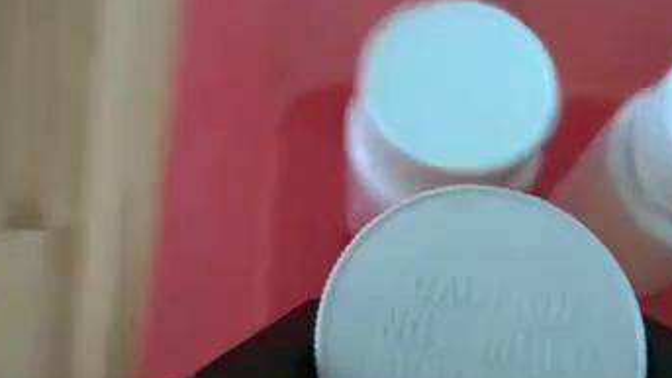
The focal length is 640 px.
Q1. Which object has the greater depth, the point at [322, 353] or the point at [275, 112]?
A1. point at [275, 112]

Q2. How far into the scene is the point at [514, 224], counting from the camera in m? Leave out the unit.
A2. 0.084

Q3. Give me the direct distance from the white cap near [482, 349] to the point at [506, 328]. Use m. Leave out the unit.
A3. 0.004

Q4. Work out how far the point at [384, 230] is from the point at [447, 228]. Use m. Leave out the unit.
A4. 0.009

